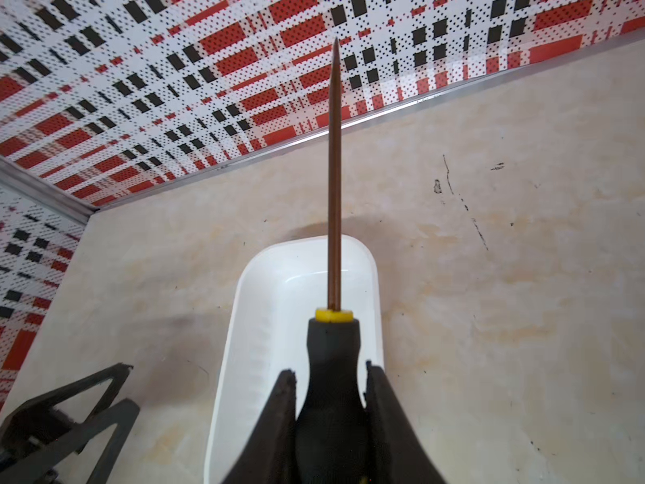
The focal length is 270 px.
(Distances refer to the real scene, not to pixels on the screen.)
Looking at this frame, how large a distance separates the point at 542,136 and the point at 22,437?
0.629 meters

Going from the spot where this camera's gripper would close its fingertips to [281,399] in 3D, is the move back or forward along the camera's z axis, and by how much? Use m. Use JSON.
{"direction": "back", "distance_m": 0.021}

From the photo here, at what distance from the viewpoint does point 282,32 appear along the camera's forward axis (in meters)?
0.397

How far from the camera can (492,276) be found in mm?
287

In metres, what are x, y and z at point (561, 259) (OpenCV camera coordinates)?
(0.246, 0.016, 0.273)

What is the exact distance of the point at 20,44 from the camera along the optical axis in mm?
381

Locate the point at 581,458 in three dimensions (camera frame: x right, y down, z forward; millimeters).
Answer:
(205, 160, 211)

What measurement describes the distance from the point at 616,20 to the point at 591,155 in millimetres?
239

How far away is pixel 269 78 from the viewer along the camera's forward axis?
452 millimetres

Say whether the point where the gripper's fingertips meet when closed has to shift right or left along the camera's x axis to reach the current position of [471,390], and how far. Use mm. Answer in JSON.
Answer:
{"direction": "right", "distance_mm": 138}

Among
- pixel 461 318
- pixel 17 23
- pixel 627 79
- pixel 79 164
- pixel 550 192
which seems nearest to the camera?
pixel 461 318

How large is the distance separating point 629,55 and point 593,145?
160 millimetres

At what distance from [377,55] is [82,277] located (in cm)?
68.3

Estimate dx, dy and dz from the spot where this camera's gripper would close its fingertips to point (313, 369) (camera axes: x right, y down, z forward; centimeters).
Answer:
(-0.4, -1.0, -0.6)

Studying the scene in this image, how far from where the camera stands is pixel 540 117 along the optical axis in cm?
35.2

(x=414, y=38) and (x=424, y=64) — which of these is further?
(x=424, y=64)

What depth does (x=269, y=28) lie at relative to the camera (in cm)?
39.2

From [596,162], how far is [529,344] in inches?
8.67

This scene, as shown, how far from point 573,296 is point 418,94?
0.372 metres

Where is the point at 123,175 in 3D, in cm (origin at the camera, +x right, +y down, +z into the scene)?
(-43.4, -13.6, 60.1)

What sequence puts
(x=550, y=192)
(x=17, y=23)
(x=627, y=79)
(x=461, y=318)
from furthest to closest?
1. (x=17, y=23)
2. (x=627, y=79)
3. (x=550, y=192)
4. (x=461, y=318)

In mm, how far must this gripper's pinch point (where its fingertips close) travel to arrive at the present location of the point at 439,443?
218

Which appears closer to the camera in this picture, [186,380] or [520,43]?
[186,380]

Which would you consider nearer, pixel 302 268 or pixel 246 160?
pixel 302 268

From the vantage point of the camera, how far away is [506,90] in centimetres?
39.1

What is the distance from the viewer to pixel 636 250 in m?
0.254

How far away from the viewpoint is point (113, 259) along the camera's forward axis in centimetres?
55.1
